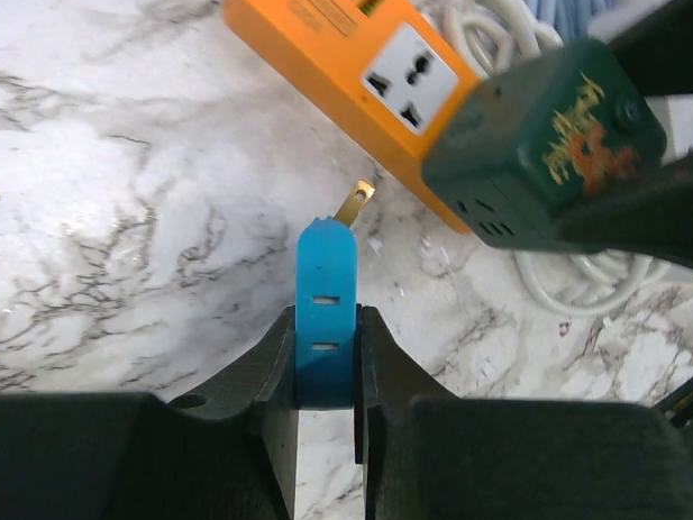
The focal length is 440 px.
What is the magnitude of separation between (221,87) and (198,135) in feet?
0.076

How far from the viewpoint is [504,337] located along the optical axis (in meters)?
0.245

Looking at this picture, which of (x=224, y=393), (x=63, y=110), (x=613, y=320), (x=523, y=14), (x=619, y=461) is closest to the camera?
(x=619, y=461)

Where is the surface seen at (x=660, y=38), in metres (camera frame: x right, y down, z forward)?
(0.101, -0.071, 0.139)

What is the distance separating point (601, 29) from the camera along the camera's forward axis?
0.698 ft

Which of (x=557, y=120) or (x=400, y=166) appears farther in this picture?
(x=400, y=166)

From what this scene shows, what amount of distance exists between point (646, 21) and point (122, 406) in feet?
0.581

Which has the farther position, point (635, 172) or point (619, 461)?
point (635, 172)

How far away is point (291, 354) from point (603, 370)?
24.5 cm

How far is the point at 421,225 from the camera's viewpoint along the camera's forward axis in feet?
0.731

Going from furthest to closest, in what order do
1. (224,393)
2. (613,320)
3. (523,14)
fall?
(613,320), (523,14), (224,393)

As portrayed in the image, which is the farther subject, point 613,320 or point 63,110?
point 613,320

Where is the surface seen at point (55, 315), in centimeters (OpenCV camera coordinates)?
(-11.2, 2.1, 16.9)

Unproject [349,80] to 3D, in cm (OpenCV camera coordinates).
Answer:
(0.1, -7.1, 17.3)

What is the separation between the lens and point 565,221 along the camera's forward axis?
0.444ft

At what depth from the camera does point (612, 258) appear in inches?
9.35

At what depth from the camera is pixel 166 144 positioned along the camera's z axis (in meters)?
0.180

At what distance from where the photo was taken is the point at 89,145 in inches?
6.71

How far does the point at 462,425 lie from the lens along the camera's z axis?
0.033 metres

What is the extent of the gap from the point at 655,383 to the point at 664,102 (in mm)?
188

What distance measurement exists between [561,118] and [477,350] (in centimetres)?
14.0

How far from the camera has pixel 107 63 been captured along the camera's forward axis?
0.171m

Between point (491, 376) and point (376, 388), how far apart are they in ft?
0.597
